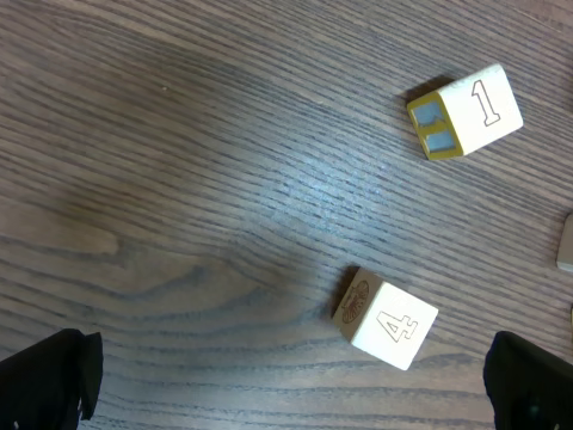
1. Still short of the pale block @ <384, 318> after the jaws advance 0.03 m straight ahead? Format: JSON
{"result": true}
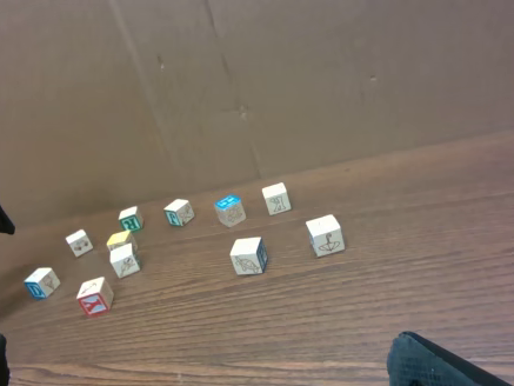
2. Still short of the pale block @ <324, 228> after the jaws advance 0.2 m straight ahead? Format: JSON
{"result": true}
